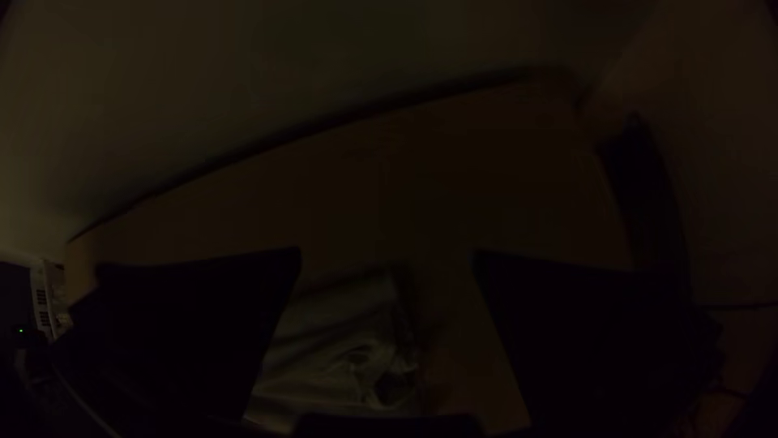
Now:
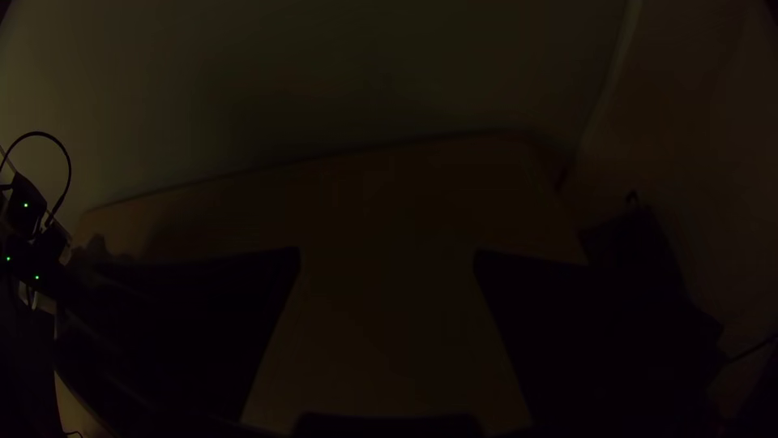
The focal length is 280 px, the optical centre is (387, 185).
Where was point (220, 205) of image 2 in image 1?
[196, 215]
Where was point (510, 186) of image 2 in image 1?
[556, 151]
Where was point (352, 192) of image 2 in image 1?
[362, 177]
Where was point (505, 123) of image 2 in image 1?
[536, 56]
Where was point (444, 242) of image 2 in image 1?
[490, 238]
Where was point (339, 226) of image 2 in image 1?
[356, 230]
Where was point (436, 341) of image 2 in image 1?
[487, 351]
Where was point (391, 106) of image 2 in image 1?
[399, 47]
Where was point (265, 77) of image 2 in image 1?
[205, 44]
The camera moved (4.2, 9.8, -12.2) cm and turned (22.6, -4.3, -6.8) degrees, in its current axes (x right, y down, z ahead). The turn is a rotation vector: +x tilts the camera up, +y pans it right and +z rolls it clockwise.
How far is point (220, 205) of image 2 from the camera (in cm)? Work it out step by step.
Same point in image 1: (196, 215)
Lens distortion: too large to triangulate
Estimated depth: about 41.9 cm
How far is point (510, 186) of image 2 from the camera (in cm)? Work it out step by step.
Same point in image 1: (556, 151)
Lens distortion: too large to triangulate
Estimated depth: about 39.3 cm
